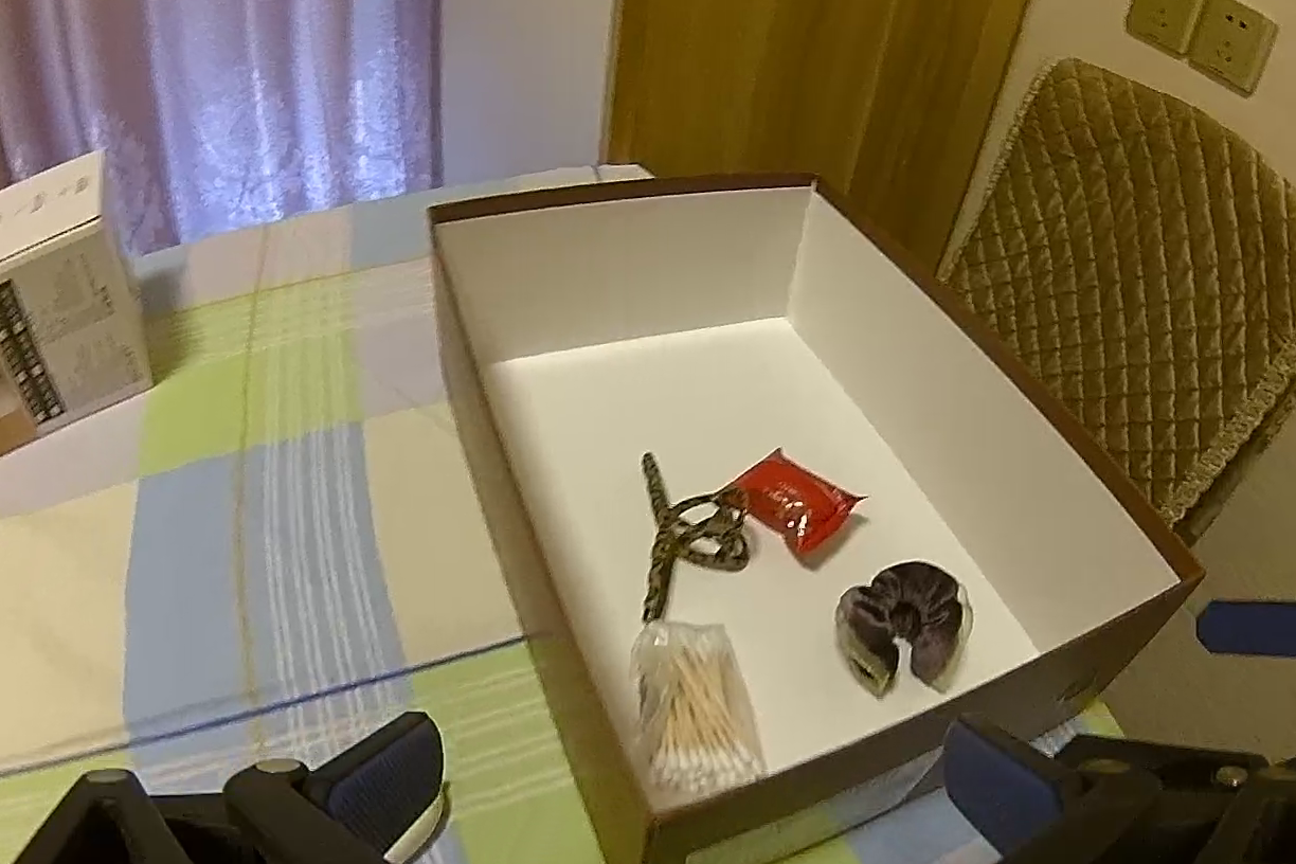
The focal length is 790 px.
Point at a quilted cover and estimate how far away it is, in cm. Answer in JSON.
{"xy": [1141, 258], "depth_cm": 66.9}
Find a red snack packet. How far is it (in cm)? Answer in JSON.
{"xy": [794, 502], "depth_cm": 40.2}
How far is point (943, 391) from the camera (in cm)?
41.3
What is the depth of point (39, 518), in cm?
35.1
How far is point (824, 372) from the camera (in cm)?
51.6
